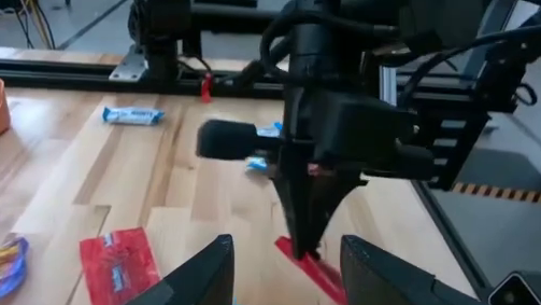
How far are the pincers' tips from the red packet at (120, 271) (centimetres)?
=> About 24.5 centimetres.
